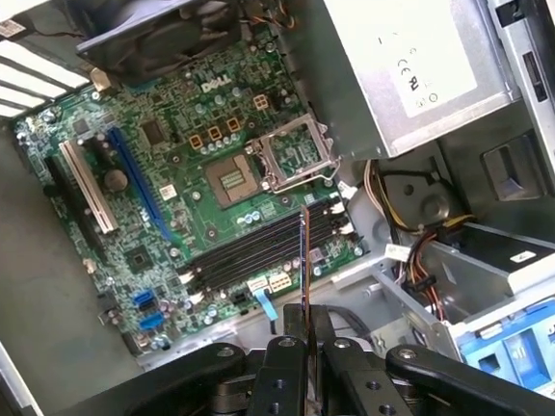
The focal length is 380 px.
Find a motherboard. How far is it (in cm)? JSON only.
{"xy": [178, 179], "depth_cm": 34.8}
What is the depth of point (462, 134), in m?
0.32
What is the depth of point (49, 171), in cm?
33.8
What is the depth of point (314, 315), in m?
0.15
